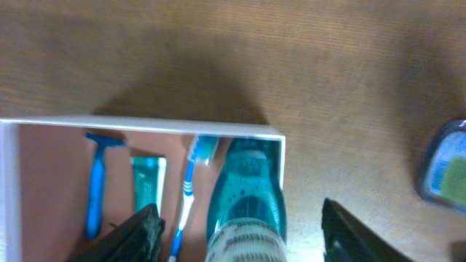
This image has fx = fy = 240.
### How much left-right adjustment before the fingers are lined up with the blue toothbrush located at (x=204, y=144)? A rough figure will do. Reply in plain English.
The lateral shift required before the jaws line up with the blue toothbrush located at (x=204, y=144) is 26 mm to the left.

### The distance from the gripper fingertips to the mouthwash bottle is what? A rough figure will do. Reply in plain English.
The mouthwash bottle sits 9 mm from the gripper's fingertips.

### How much further along its pointing direction must the tool tip go to reach the level of the blue toothbrush located at (x=204, y=144)? A rough figure will do. Reply in plain English.
Along the gripper's pointing direction, the blue toothbrush located at (x=204, y=144) lies ahead of the fingertips by 134 mm.

